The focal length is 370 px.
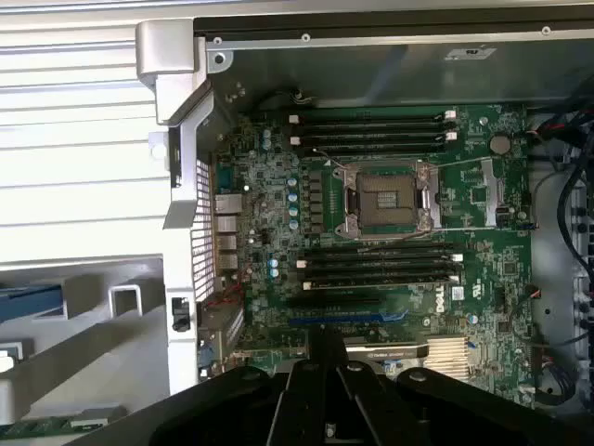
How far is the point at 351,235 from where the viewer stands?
1.171ft

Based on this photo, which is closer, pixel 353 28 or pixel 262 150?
pixel 353 28

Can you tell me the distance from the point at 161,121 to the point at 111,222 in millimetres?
203

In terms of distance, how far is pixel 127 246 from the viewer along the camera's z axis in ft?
1.23

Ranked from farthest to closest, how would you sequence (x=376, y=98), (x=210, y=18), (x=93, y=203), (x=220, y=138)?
(x=93, y=203), (x=376, y=98), (x=220, y=138), (x=210, y=18)

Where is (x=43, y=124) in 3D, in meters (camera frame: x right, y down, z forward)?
(-0.261, -0.106, 0.372)

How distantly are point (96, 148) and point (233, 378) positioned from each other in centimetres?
35.3

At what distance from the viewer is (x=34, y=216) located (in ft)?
1.23

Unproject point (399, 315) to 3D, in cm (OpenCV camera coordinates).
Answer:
(10.0, 8.5, 35.2)

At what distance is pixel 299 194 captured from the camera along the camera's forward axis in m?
0.36

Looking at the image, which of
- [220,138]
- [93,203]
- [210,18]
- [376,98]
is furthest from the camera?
[93,203]

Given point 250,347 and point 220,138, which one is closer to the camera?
point 220,138

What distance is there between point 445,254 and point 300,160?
0.544 ft

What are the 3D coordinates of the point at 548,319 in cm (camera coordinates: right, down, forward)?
(25.7, 9.4, 36.8)

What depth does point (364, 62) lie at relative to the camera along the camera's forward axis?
247mm

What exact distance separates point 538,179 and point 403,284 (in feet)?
0.58

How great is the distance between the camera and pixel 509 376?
363 millimetres

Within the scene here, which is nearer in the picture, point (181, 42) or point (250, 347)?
point (181, 42)

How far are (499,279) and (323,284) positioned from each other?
0.18 metres

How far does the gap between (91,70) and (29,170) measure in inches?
4.80

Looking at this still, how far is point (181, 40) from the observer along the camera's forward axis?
20.6cm

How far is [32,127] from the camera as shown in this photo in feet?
1.22

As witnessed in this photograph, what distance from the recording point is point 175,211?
0.712 ft
